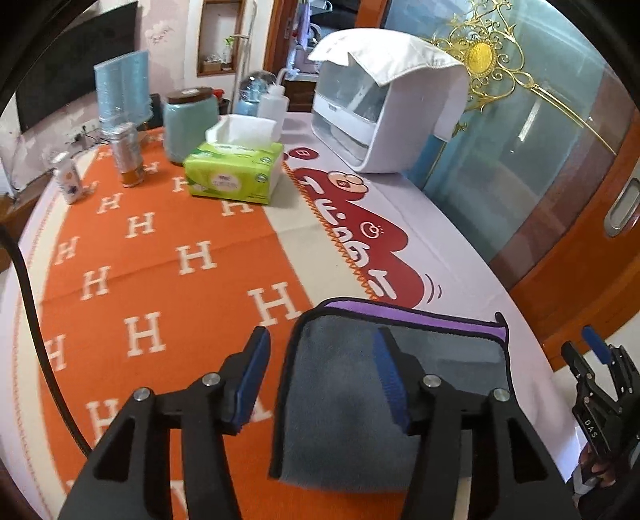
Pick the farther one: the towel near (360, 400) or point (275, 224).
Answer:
point (275, 224)
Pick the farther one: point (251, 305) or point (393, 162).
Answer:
point (393, 162)
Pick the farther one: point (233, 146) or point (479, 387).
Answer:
point (233, 146)
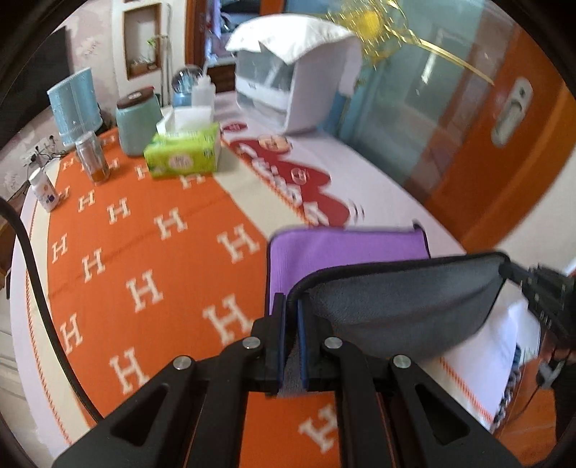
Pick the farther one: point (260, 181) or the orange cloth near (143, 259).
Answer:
point (260, 181)
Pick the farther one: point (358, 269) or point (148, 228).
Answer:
point (148, 228)
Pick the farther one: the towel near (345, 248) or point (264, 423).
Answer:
the towel near (345, 248)
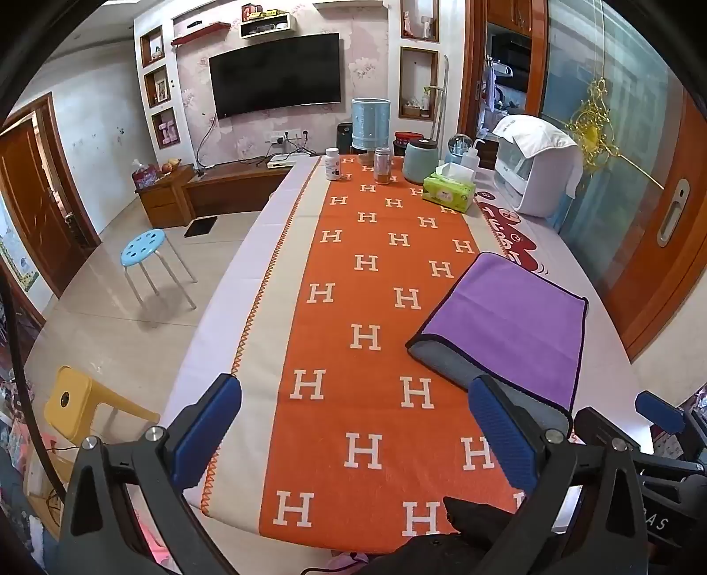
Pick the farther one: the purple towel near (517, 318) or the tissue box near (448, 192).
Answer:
the tissue box
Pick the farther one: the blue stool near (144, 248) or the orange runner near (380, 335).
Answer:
the blue stool
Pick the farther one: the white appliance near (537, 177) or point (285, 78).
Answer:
point (285, 78)
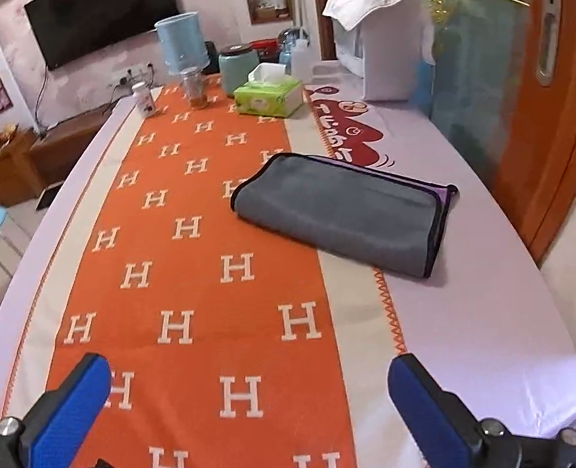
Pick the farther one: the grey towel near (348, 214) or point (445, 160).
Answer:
point (445, 160)
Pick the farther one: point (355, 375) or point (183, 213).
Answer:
point (183, 213)
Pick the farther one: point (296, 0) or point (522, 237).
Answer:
point (296, 0)
